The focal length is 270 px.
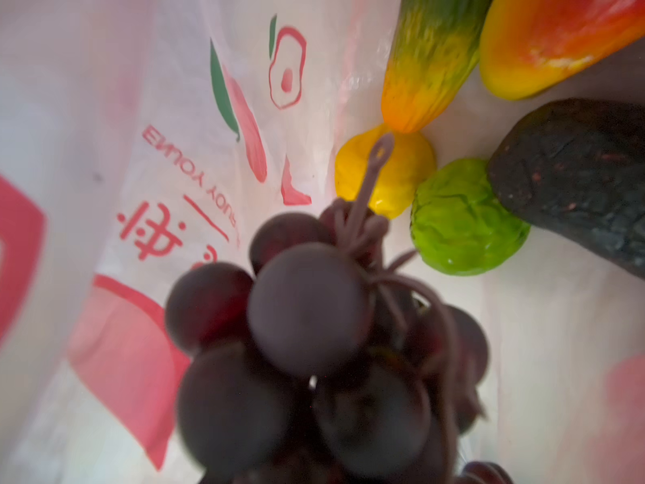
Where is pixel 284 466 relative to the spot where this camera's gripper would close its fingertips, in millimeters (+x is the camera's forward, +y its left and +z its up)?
(-33, 6, 8)

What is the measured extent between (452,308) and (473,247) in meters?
0.068

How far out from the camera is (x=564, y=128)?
0.108 metres

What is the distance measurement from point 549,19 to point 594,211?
0.063 m

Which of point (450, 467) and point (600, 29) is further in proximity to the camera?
point (600, 29)

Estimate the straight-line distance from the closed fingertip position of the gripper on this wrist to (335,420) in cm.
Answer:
3.4

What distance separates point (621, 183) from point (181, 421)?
0.494 feet

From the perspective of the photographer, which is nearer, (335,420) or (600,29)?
(335,420)

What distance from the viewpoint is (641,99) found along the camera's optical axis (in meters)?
0.113

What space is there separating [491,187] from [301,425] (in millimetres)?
129

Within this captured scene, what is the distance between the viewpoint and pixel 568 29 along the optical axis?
3.62 inches

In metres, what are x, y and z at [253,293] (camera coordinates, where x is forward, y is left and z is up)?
(0.067, 0.017, -0.012)

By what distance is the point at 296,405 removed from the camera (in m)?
0.068

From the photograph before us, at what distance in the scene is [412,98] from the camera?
15.6cm

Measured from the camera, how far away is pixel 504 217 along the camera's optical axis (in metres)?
0.133

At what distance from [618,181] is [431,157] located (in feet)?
0.388

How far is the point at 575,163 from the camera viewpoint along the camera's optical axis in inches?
4.09

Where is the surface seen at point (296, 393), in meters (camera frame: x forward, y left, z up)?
(0.068, 0.007, -0.037)

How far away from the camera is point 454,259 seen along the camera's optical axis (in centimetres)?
14.7

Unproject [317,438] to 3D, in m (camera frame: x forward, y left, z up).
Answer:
(0.068, 0.001, -0.048)

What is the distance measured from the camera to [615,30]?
0.287 feet

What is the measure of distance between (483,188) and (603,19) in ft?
0.206
